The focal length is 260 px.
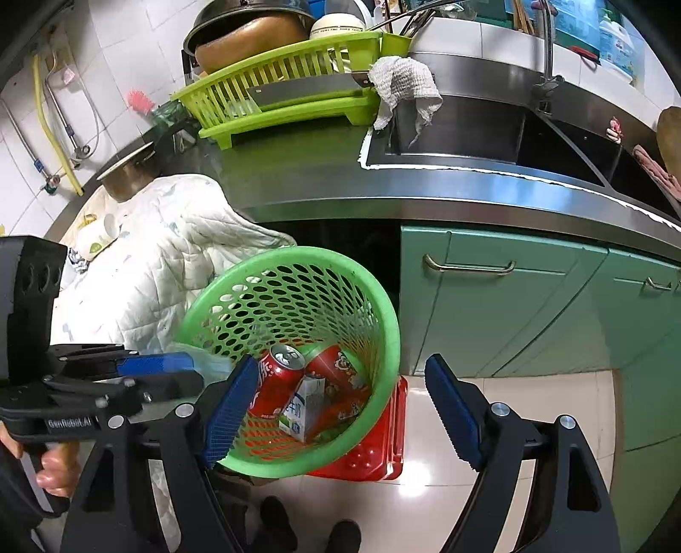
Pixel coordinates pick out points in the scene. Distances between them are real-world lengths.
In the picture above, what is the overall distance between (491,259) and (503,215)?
77mm

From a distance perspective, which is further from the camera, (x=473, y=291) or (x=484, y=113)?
(x=484, y=113)

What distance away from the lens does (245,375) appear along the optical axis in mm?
100

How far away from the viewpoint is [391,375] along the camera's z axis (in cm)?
21.9

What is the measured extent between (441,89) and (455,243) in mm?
516

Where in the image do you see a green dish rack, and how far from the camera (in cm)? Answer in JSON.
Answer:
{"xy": [284, 118], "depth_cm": 39.7}

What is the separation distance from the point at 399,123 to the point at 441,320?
34.8 centimetres

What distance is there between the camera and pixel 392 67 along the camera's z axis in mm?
257

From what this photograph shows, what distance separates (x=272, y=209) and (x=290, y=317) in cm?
18.8

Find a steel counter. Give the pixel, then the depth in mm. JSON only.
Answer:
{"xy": [426, 196], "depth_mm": 260}

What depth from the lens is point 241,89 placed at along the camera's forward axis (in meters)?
0.349

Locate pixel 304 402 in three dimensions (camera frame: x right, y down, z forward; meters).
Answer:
(-0.052, 0.167, 0.361)

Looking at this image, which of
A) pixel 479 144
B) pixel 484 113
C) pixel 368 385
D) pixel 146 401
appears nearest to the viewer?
pixel 146 401

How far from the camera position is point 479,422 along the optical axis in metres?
0.068

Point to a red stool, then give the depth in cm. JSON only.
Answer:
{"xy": [383, 451], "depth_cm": 39.0}

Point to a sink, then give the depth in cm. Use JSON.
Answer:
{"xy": [490, 128], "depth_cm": 51.9}

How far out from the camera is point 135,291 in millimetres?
270

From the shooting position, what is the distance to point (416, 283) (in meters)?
0.383

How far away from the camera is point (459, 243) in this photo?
0.299m

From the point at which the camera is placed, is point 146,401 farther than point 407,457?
No

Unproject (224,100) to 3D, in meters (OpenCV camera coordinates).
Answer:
(-0.219, -0.360, 0.367)

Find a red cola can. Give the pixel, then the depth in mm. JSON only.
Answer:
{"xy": [277, 379], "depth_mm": 332}

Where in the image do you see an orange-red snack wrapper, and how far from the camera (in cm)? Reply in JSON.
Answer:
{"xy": [341, 370], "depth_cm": 40.9}
